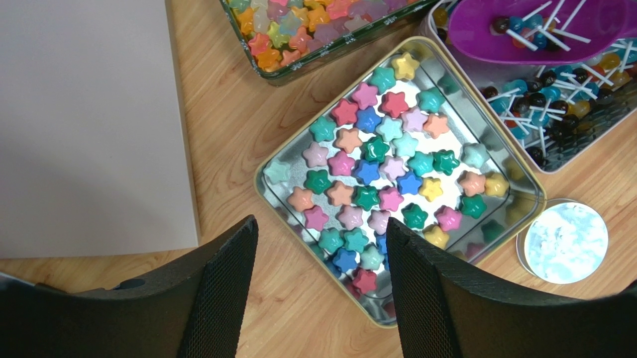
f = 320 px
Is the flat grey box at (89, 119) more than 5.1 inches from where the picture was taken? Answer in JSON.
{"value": true}

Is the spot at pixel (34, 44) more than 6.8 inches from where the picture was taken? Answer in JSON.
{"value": true}

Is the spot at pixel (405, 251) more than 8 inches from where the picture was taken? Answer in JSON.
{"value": false}

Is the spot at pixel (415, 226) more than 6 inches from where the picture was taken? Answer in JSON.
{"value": true}

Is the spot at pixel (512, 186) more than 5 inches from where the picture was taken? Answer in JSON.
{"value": true}

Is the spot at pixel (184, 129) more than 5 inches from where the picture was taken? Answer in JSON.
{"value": true}

